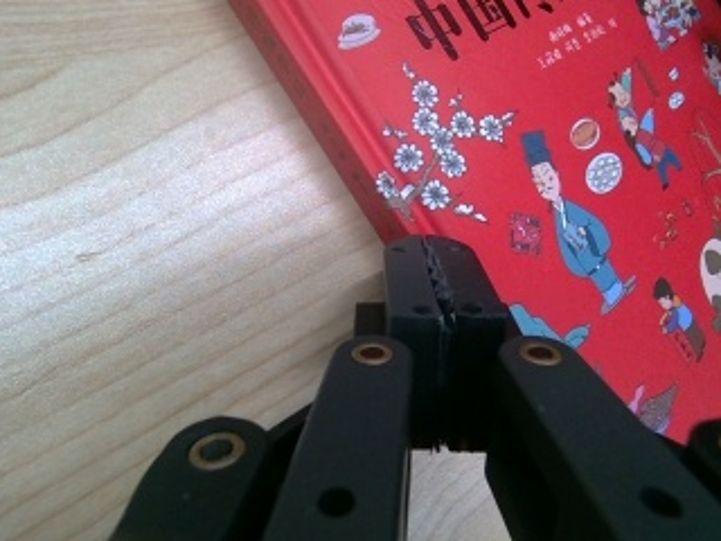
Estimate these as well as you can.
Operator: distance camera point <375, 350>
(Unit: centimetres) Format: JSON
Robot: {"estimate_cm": 7.1}
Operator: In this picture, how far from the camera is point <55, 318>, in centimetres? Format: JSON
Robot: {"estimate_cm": 8.5}
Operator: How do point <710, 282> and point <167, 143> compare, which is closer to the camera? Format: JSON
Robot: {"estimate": "point <167, 143>"}
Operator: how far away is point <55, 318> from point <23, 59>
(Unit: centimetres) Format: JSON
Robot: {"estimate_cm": 4.8}
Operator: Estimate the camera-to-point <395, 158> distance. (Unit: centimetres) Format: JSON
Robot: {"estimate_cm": 10.0}
